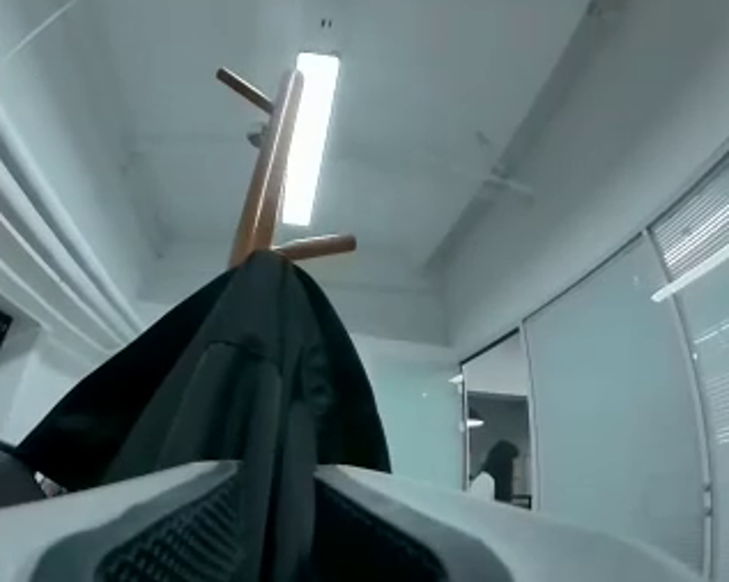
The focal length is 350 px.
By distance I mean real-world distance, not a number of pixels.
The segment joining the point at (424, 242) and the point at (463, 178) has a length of 0.833 m.
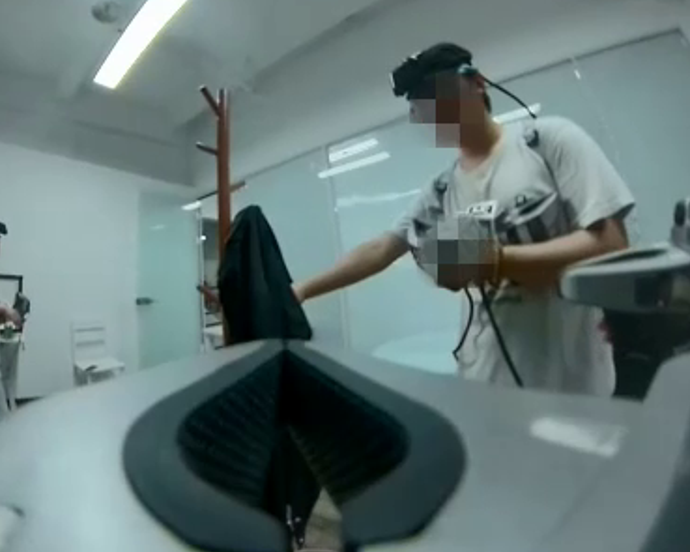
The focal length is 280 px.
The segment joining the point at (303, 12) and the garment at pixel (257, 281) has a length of 2.691 m.
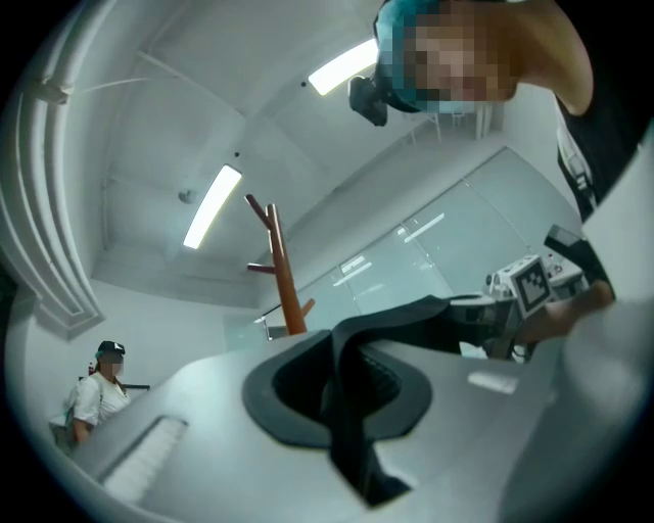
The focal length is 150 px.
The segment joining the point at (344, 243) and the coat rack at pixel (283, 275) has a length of 2.159 m.
